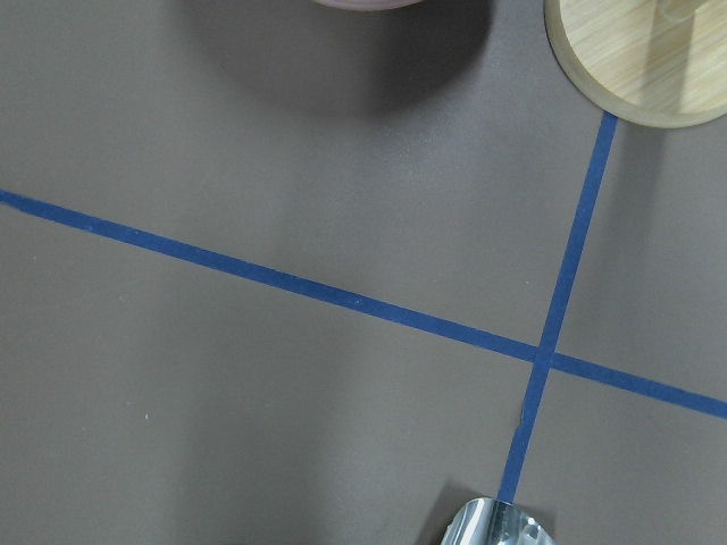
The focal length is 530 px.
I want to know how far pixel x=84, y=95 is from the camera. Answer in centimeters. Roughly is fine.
33 cm.
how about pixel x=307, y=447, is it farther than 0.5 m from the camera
Nope.
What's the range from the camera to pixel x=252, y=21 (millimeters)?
331 mm.
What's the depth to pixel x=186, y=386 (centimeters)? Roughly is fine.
32 cm.
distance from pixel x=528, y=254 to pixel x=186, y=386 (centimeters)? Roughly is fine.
22 cm.
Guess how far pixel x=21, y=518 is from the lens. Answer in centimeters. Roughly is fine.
31 cm.
